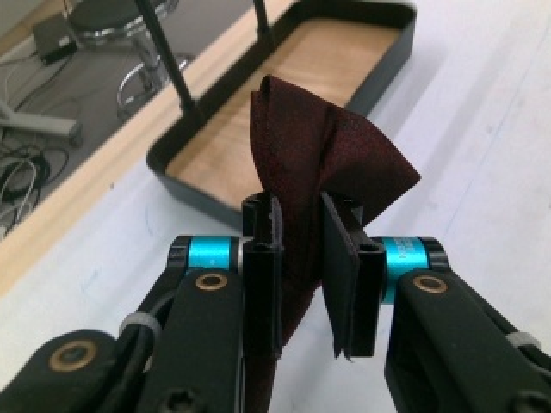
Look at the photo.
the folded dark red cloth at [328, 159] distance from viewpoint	11 centimetres
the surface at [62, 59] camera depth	183 centimetres
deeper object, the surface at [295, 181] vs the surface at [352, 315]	the surface at [295, 181]
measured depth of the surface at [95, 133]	141 centimetres
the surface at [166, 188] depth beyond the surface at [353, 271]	16 centimetres
